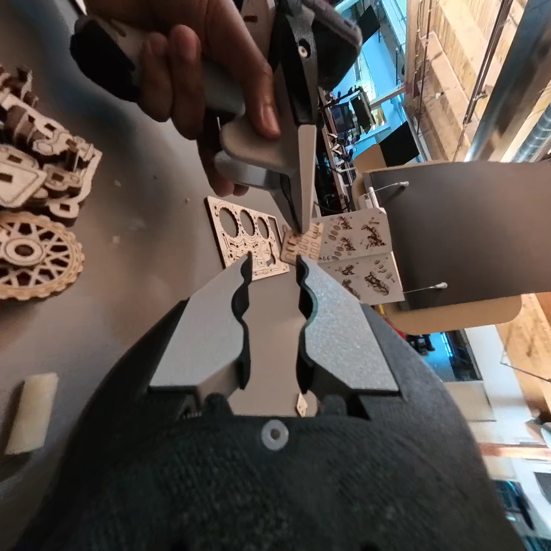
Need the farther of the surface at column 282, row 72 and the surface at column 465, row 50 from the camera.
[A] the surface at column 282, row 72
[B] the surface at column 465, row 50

[B] the surface at column 465, row 50

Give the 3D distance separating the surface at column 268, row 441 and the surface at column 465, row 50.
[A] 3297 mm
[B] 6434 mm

[B] 6434 mm

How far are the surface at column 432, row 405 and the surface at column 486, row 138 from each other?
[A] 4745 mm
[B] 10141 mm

[A] 4745 mm

